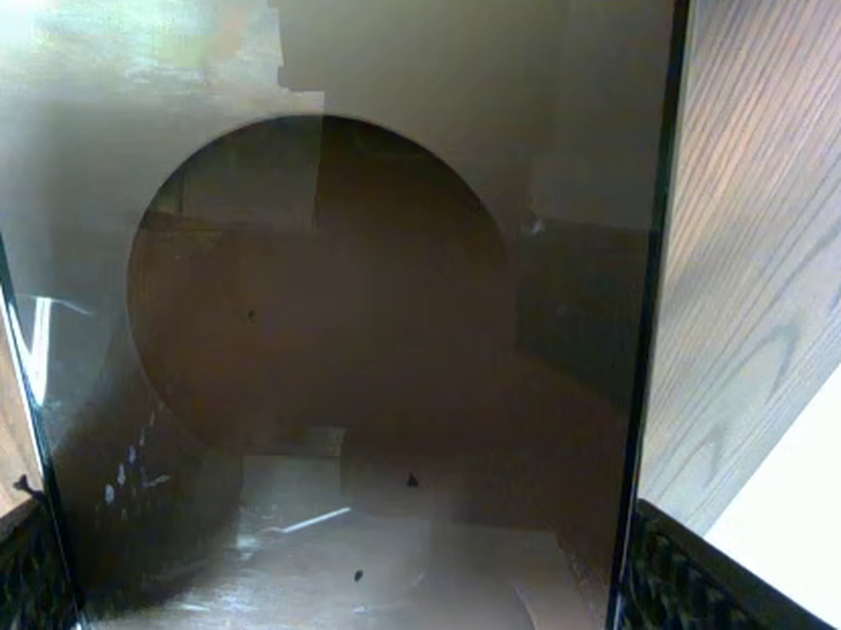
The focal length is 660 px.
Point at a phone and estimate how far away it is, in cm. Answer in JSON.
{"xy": [319, 136], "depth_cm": 7.3}
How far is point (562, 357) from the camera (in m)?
0.08
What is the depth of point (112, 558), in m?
0.09
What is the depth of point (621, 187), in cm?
7.3
